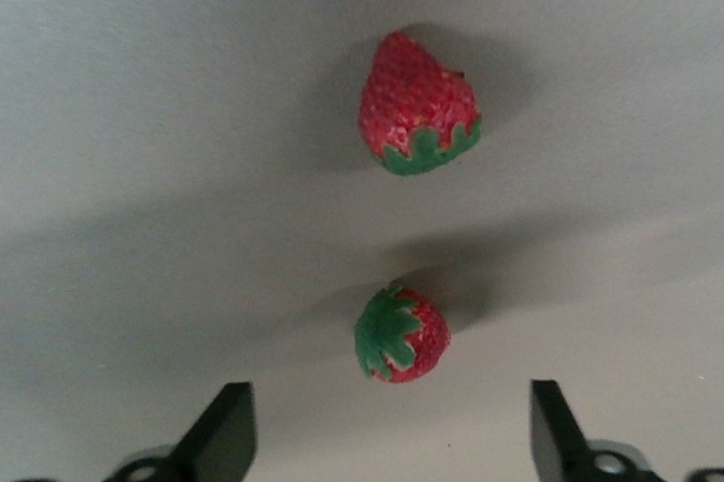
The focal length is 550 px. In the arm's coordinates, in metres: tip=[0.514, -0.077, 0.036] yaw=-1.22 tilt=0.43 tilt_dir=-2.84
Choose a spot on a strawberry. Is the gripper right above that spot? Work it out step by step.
Strawberry: pixel (420, 116)
Where the gripper would land: (395, 354)
Error right in the image ≈ 0.009 m
Error up in the image ≈ 0.084 m
Image right, in the arm's axes = (cos(yaw), sin(yaw)) = (cos(-1.22), sin(-1.22)) = (0.344, -0.939)
Image up, in the arm's axes = (-sin(yaw), cos(yaw)) = (0.939, 0.344)
Move = error right · image right + error up · image up = 0.009 · (0.344, -0.939) + 0.084 · (0.939, 0.344) = (0.082, 0.020) m
Goal = tip + move = (0.514, -0.077) + (0.082, 0.020) = (0.596, -0.057) m
Length of the move = √(0.082² + 0.020²) = 0.084 m
Lined up (within 0.02 m)? 0.084 ≥ 0.02, so no
